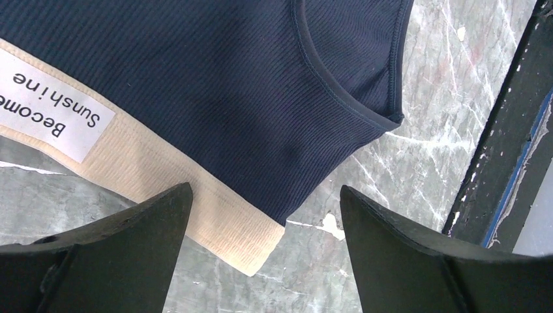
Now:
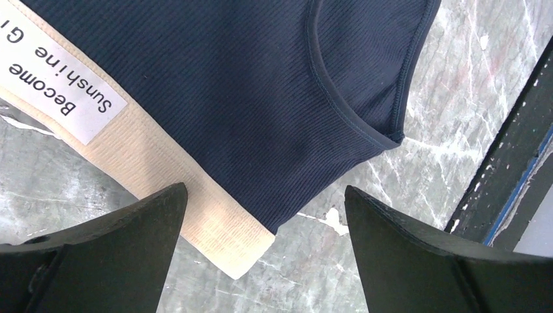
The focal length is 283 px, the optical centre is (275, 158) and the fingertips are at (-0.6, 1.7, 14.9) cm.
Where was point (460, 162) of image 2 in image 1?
[452, 154]
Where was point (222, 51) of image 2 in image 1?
[203, 52]
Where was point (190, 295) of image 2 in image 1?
out of view
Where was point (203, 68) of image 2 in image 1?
[188, 70]
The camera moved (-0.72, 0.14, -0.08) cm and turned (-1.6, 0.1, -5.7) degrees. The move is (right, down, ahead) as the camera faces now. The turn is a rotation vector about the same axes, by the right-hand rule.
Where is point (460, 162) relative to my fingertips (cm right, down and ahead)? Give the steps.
Same point in image 1: (452, 154)
Lens distortion: small
Corrected for the turn = (452, 154) rotated by (1.6, -0.1, 5.7) degrees = (451, 164)
Shift in x = 451 - 460 = -9 px, too small to triangulate
Estimated depth ~ 24.0 cm
Right of the camera = (x - centre x) * depth / focal length = (460 - 275) * 24.0 / 283 = 15.7 cm
Down from the camera = (y - centre y) * depth / focal length = (162 - 158) * 24.0 / 283 = 0.3 cm
Offset = (right, down, depth) - fingertips = (15.7, 0.3, 24.0) - (-0.6, 1.7, 14.9) = (16.3, -1.4, 9.1) cm
Between the fingers? no
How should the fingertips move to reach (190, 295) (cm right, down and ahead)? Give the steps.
Same point in image 1: out of view, so can't triangulate
Estimated depth ~ 17.7 cm
Right of the camera ~ -5.4 cm
Down from the camera ~ 8.7 cm
Offset = (right, down, depth) - fingertips = (-5.4, 8.7, 17.7) - (-0.6, 1.7, 14.9) = (-4.8, 7.0, 2.8) cm
Between the fingers? no
